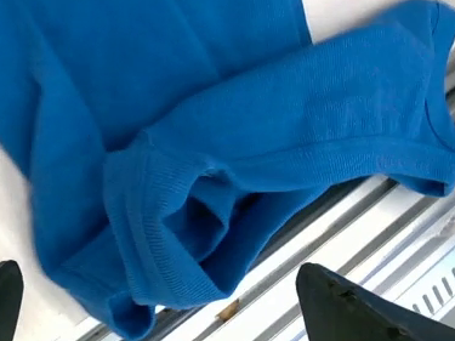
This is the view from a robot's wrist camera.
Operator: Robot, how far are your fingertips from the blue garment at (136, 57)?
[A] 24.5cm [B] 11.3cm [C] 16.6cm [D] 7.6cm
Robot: [C] 16.6cm
